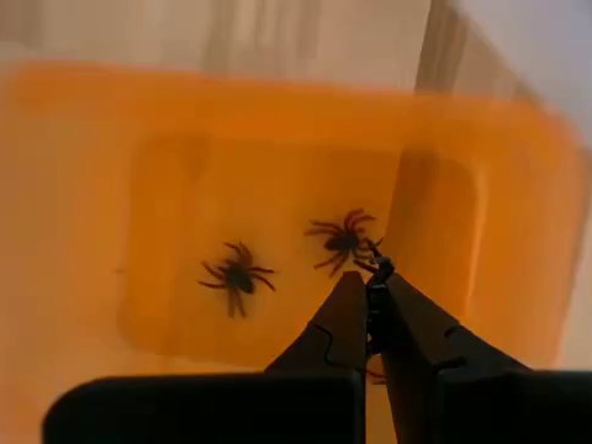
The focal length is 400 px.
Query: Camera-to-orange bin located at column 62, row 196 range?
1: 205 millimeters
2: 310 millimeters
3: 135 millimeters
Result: 1
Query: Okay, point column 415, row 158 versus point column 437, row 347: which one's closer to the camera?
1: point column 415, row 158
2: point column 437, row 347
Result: 2
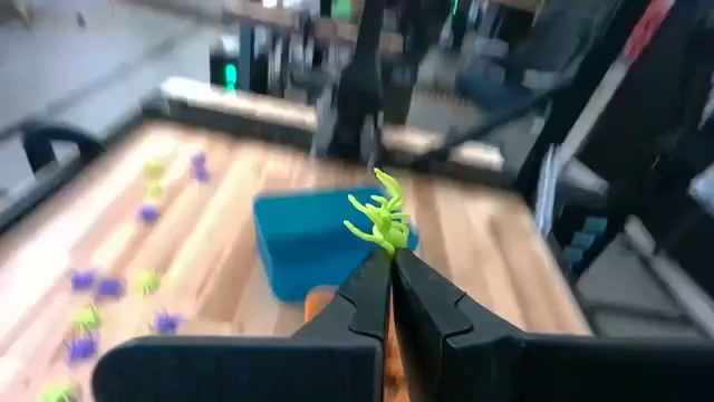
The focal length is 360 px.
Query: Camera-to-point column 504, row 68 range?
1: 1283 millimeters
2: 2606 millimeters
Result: 2
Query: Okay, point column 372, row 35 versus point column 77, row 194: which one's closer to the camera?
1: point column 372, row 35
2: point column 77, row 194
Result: 2
